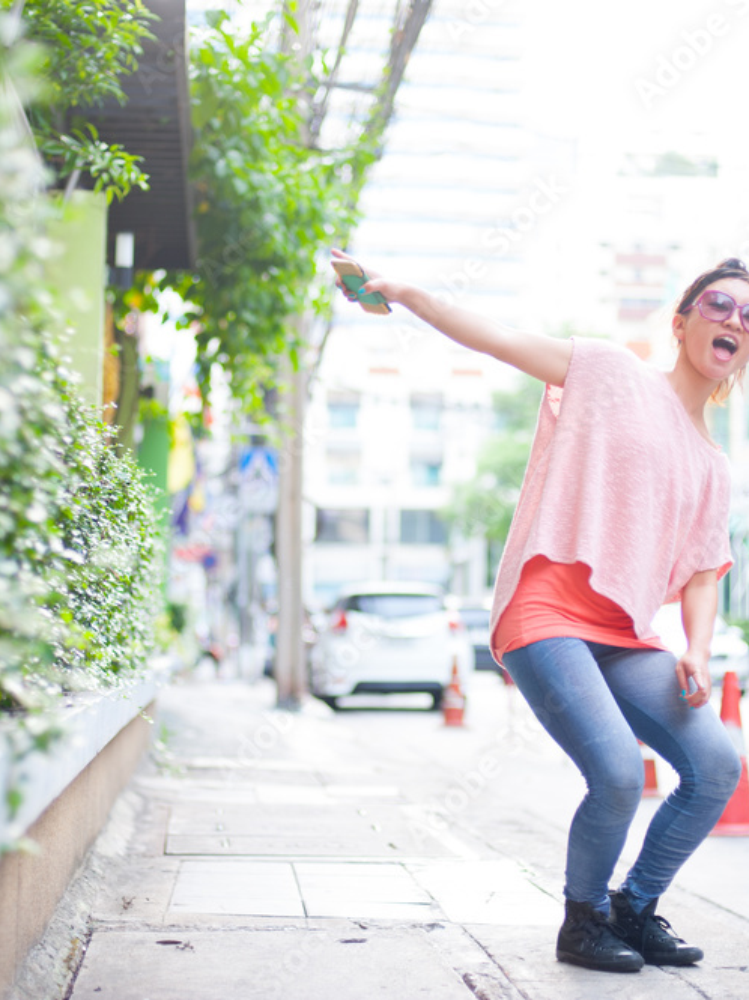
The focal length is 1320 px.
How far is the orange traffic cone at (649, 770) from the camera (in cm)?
765.6
